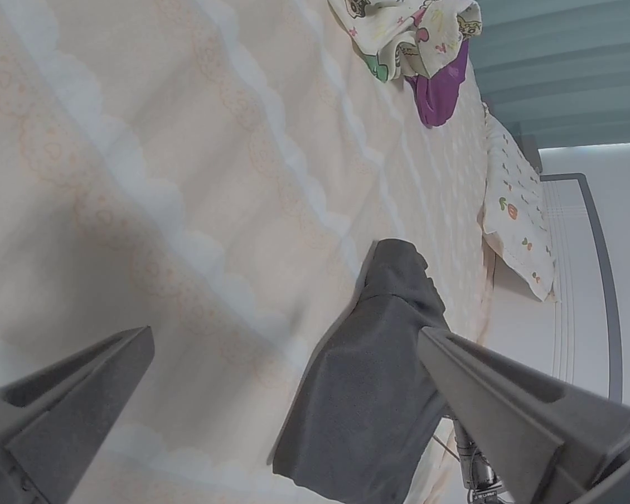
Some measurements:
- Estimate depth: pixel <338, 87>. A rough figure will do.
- 7 inches.
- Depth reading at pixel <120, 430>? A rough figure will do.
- 4 inches.
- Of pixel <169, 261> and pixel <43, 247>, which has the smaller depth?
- Pixel <43, 247>.
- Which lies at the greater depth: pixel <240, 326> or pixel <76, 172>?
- Pixel <240, 326>.
